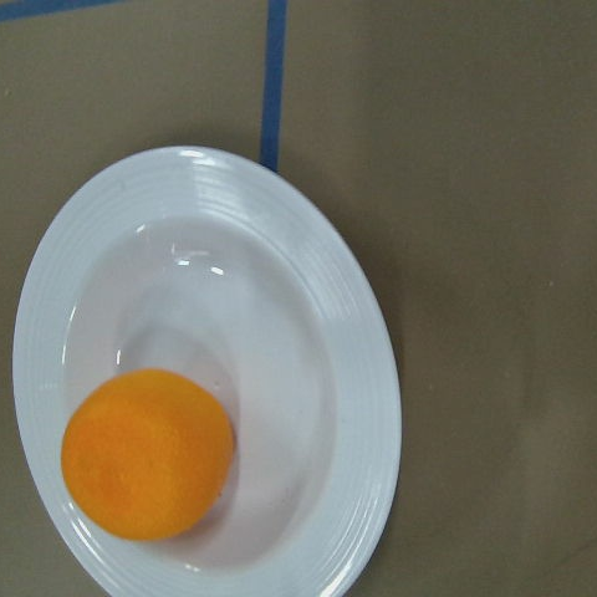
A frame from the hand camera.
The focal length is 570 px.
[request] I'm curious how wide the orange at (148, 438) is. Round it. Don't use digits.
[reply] seven centimetres
